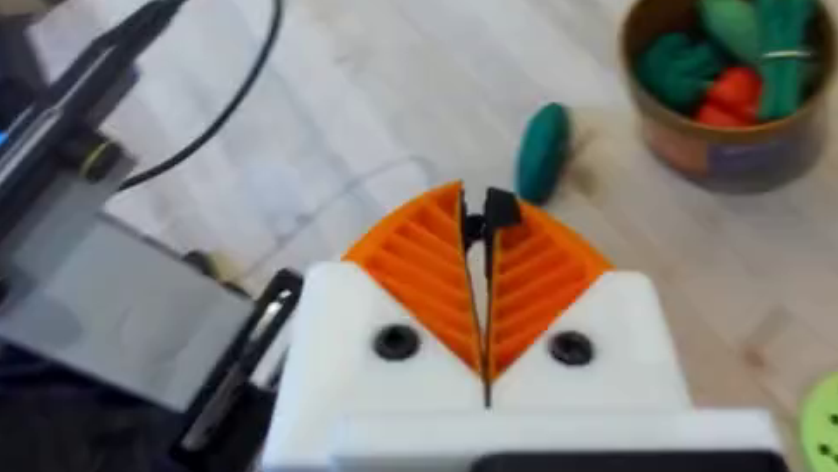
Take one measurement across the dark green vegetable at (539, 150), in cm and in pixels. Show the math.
Real size ~ 3.9 cm
Edge pixels: (520, 143), (565, 161)
Size in pixels = sqrt((565 - 520)**2 + (161 - 143)**2) = 48 px
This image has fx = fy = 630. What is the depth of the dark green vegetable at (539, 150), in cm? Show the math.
Distance = focal length * real size / size in pixels = 630 * 3.9 / 48 = 51.2 cm
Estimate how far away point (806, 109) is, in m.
0.381
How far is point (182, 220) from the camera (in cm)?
58.3
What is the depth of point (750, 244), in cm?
44.8
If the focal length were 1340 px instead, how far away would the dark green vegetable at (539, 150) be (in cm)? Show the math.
Distance = focal length * real size / size in pixels = 1340 * 3.9 / 48 = 108.9 cm
